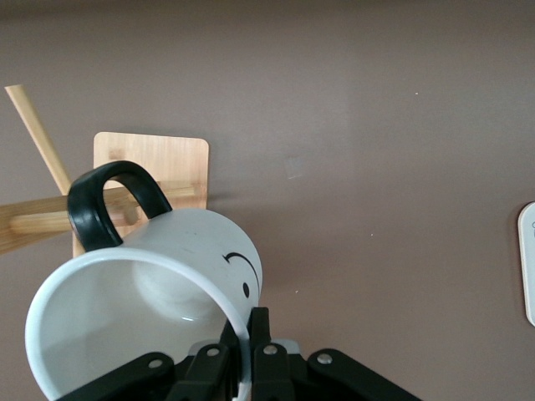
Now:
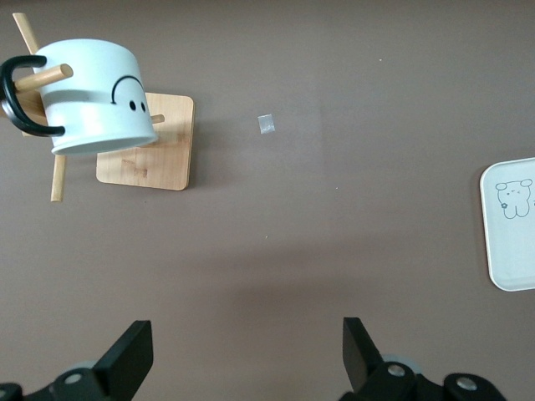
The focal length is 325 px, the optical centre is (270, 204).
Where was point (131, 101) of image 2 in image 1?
moved
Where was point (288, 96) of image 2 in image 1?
[318, 135]
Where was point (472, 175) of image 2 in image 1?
[510, 212]
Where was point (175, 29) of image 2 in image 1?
[182, 57]
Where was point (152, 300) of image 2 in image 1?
hidden
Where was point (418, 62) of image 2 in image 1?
[456, 95]
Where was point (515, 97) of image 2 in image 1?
out of view
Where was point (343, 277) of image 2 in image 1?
[380, 330]
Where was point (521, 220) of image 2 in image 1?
out of view
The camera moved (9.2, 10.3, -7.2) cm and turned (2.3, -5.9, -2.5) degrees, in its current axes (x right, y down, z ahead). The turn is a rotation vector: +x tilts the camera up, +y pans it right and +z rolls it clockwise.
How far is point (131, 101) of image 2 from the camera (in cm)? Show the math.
In image 1: it moved, so can't triangulate
Estimated depth ≈ 29.4 cm
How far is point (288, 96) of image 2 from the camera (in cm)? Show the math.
In image 1: (318, 135)
Lens distortion: small
Corrected for the turn = (318, 135) rotated by (-2.3, 5.9, 2.5) degrees = (355, 150)
Shift in x = 355 - 288 = 67 px
Pixels from centre = 355 - 270 = 85 px
Depth = (focal length × move right - pixels from centre × move ahead) / shift = (325 × 9.2 - 85 × (-7.2)) / 67 = (2990 - (-612)) / 67 = 3602 / 67 = 53.8 cm
